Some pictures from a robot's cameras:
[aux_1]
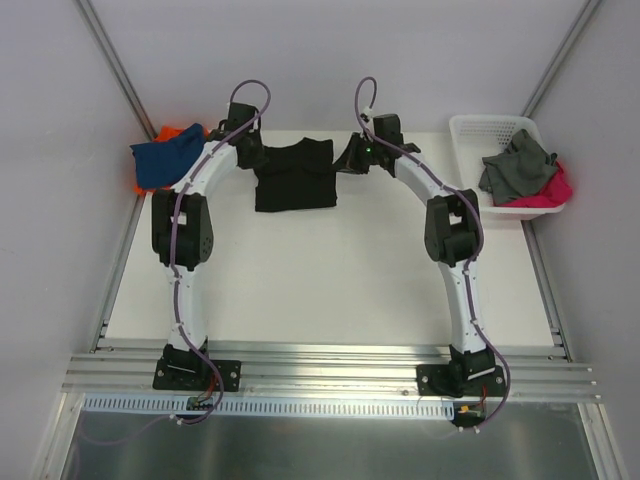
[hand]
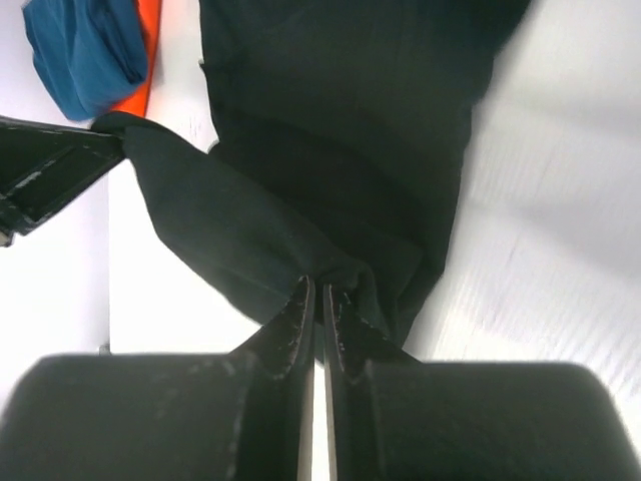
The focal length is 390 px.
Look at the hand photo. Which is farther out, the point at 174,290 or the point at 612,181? the point at 174,290
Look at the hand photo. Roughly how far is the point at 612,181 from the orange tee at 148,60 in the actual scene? about 44.2 centimeters
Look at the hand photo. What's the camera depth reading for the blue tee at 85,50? about 40.5 centimeters
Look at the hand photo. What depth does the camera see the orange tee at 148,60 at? about 42.4 centimeters
